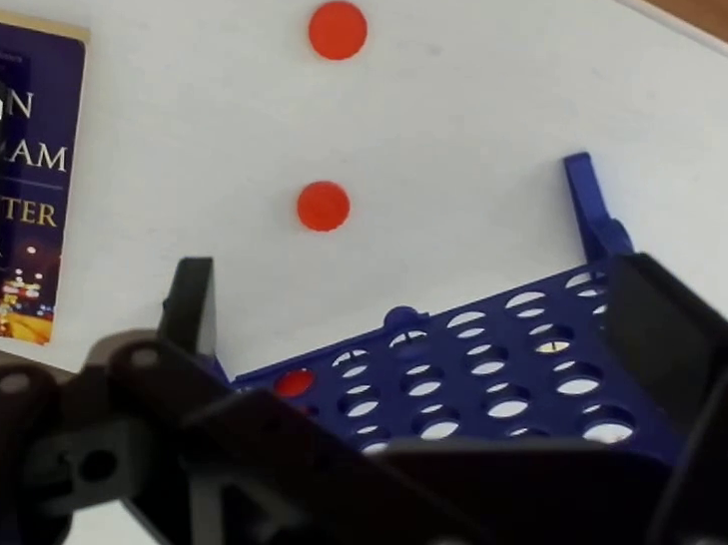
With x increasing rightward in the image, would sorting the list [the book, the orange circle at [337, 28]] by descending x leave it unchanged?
no
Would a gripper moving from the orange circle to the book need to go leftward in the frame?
yes
